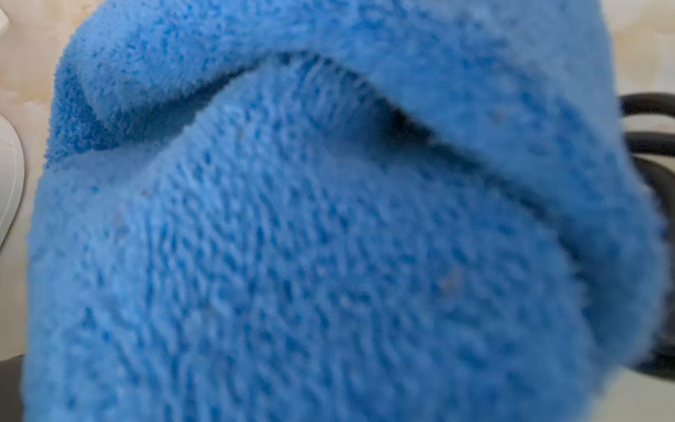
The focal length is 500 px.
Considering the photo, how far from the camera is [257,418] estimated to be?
51 millimetres

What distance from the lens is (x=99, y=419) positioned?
4.8cm

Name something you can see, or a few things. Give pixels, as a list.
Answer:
- cloth (323, 266)

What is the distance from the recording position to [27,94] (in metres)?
0.244

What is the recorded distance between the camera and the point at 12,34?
252 mm
